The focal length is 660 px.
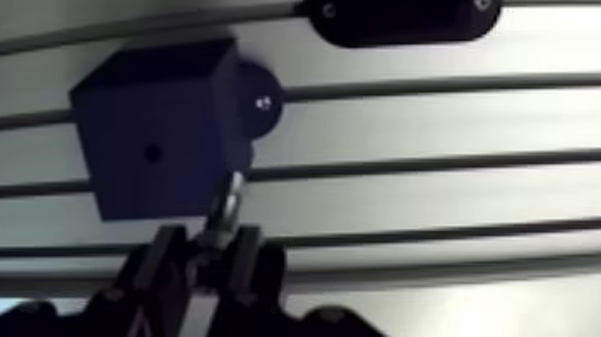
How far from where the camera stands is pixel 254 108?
1.213 ft

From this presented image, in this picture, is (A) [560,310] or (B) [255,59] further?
(A) [560,310]

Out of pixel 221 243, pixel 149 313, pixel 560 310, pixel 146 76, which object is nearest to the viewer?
pixel 149 313

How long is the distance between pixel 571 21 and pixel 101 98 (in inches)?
10.09

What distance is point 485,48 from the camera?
35.5cm

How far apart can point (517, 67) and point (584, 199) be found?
10.2 centimetres

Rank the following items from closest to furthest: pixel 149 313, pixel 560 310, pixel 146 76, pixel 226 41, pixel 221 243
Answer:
pixel 149 313 < pixel 221 243 < pixel 146 76 < pixel 226 41 < pixel 560 310

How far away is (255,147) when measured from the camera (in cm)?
39.4

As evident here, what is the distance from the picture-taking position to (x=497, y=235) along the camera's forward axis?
410 millimetres

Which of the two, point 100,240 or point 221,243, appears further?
point 100,240

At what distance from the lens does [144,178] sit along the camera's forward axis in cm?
32.8

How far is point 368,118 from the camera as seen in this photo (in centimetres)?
38.0

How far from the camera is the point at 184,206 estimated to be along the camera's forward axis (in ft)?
1.09

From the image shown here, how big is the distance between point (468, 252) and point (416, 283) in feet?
0.13

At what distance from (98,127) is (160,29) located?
0.08 meters

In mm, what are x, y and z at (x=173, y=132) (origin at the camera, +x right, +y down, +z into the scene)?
(-62, -18, 316)

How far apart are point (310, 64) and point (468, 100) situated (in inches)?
3.66

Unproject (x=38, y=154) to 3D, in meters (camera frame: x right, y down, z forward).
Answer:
(-0.172, -0.010, 0.407)

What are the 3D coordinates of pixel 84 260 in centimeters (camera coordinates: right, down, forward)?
(-15.3, 6.5, 44.6)

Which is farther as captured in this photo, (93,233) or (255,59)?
(93,233)

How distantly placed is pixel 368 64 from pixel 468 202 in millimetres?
109

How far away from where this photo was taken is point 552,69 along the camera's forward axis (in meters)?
0.36

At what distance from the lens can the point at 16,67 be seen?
38.1 centimetres
